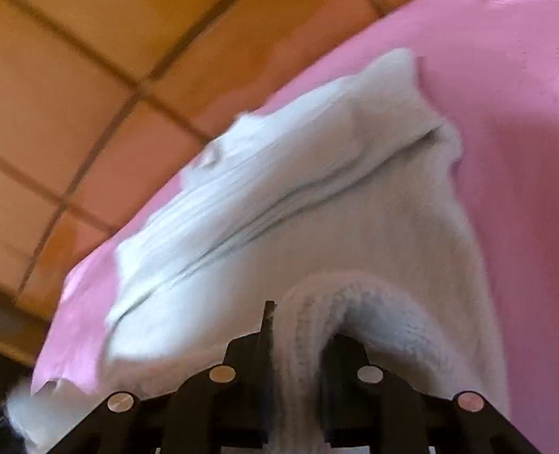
Operator: What's the depth to pixel (399,1)? In millimetres, please. Return JSON.
Robot: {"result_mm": 368}
Operator: How far would I have to move to get from pixel (63,322) to pixel (312,69) in a straight line? In millimetres, please. Return JSON.
Robot: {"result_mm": 831}
Operator: What is the depth value of pixel (71,346)? In millimetres, please. Return JSON.
Robot: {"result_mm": 594}
Operator: what depth is pixel (51,134) at
In millimetres, please. Return JSON.
Robot: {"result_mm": 517}
Operator: Is pixel (63,322) nearer the camera than pixel (131,54) is? Return JSON.
Robot: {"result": false}
